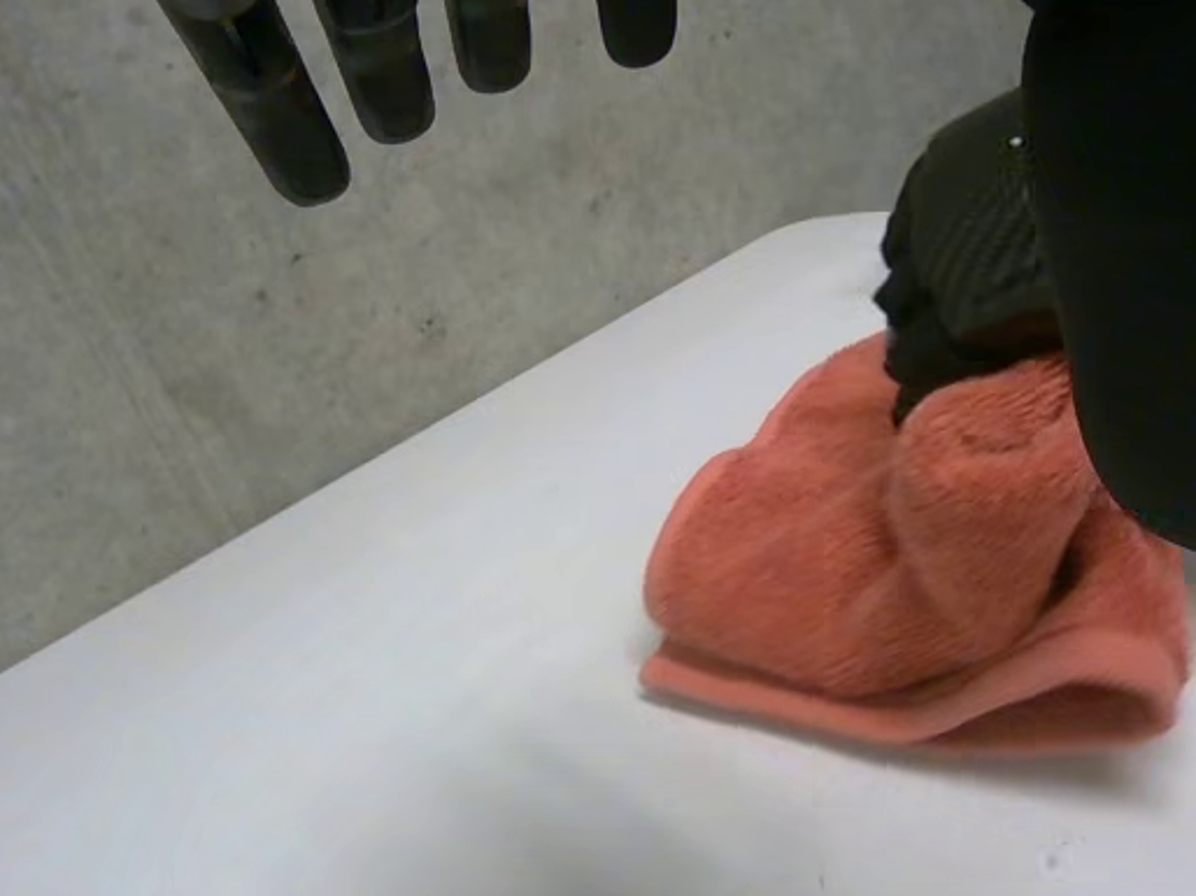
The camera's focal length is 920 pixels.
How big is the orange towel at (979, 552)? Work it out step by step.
Physical size ≈ 16.6 cm
Endpoints: (670, 516), (1181, 577)
Apparent size = √((1181 - 670)² + (577 - 516)²) = 515 px
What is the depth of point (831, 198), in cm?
107.0
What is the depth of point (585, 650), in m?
0.38
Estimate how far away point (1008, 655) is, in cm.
25.1
